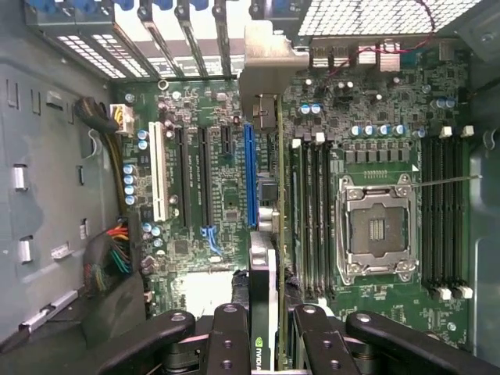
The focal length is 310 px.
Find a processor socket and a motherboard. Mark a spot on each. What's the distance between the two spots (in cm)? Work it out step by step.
Processor socket: at (376, 215), depth ≈ 28.5 cm
Motherboard: at (377, 240), depth ≈ 28.7 cm
Offset across the image ≈ 2.4 cm
Depth offset = 28.7 − 28.5 = 0.2 cm
Distance = √(offset across the image² + depth offset²) = √(2.4² + 0.2²) = 2.4 cm
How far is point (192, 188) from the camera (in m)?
0.280
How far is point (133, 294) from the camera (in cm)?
24.1
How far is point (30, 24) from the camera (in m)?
0.166
